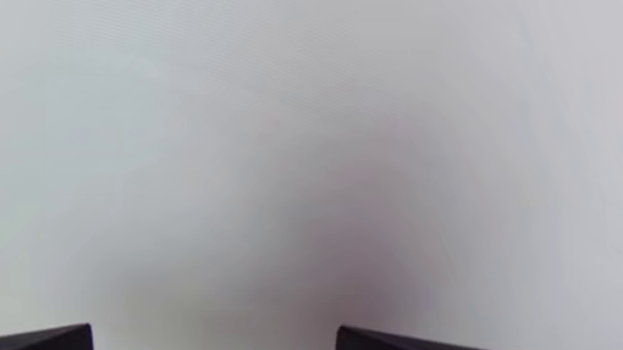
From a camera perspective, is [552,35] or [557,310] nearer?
[552,35]

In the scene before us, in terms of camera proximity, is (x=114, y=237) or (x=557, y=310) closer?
(x=114, y=237)

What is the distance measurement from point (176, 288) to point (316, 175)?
0.078 m

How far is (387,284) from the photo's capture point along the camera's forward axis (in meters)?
0.184

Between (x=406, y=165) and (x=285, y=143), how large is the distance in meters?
0.046

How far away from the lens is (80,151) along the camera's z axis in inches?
5.33

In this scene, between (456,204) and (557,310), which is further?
(557,310)

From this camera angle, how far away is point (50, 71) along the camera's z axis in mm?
121

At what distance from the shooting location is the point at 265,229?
0.161m

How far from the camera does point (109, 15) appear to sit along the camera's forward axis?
11.6 centimetres

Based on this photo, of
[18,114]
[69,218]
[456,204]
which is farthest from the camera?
[456,204]

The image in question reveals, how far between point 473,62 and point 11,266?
21.0 cm

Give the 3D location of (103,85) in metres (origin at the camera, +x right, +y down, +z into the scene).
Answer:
(-0.067, -0.032, 0.127)

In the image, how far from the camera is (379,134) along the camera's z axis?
149mm

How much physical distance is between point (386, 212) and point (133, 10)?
117 millimetres

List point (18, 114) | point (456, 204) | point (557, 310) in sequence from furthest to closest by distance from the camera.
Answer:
point (557, 310) → point (456, 204) → point (18, 114)

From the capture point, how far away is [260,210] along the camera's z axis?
0.157m

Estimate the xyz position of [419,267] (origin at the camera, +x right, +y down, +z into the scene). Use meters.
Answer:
(0.049, 0.040, 0.181)

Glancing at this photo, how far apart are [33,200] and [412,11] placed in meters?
0.157

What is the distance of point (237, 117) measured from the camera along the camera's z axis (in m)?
0.139

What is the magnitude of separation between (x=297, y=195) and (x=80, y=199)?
0.083 metres

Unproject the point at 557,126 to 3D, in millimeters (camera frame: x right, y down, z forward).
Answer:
(105, -23, 155)

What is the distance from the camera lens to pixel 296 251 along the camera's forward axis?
16.8 cm
